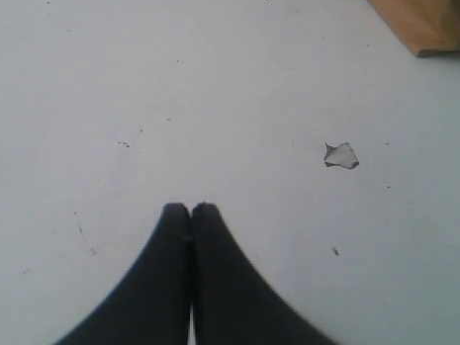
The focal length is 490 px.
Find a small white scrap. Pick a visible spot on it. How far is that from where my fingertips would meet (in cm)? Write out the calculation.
Where the fingertips would meet: at (190, 239), depth ≈ 12.0 cm
Small white scrap: at (342, 155), depth ≈ 28.9 cm
Forward = object depth − fingertip depth = 28.9 − 12.0 = 16.9 cm
Right of the fingertips ≈ 9.3 cm
Down from the fingertips ≈ -0.5 cm
Distance = √(forward² + right² + down²) = √(16.9² + 9.3² + (-0.5)²) = 19.3 cm
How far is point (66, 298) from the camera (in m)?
0.228
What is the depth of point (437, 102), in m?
0.321
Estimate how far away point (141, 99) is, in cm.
33.7
